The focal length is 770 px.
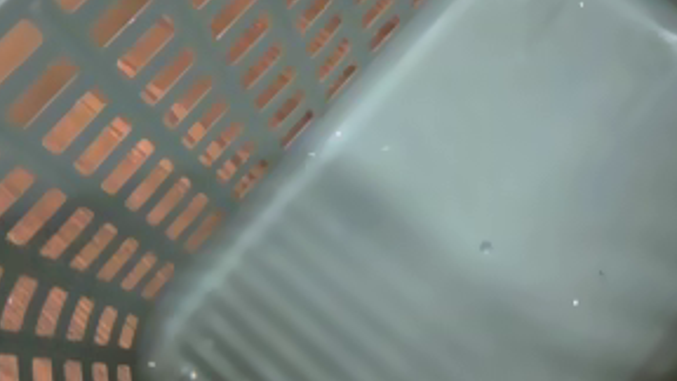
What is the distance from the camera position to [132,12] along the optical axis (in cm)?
22.7

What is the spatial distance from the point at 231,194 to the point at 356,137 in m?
0.069

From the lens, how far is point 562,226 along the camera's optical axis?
35.5cm

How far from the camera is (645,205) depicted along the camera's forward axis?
0.354m

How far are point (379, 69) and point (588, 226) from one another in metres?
0.128

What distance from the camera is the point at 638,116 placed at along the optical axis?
14.40 inches

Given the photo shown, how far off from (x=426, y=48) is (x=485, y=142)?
0.190 ft

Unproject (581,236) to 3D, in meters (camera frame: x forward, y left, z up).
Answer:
(0.353, -0.116, -0.022)

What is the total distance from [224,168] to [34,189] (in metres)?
0.100

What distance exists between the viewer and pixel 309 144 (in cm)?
37.6

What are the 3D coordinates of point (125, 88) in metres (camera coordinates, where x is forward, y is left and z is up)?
(0.247, 0.066, 0.032)

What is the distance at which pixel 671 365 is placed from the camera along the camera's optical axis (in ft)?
1.096

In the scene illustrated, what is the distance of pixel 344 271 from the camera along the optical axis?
1.185 ft

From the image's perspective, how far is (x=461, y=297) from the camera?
35.2 cm

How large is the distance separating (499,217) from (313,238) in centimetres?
8.9

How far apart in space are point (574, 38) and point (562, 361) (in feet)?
0.528

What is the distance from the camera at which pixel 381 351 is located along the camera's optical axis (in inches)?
13.75

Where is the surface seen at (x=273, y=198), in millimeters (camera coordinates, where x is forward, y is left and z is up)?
(372, 30, -4)
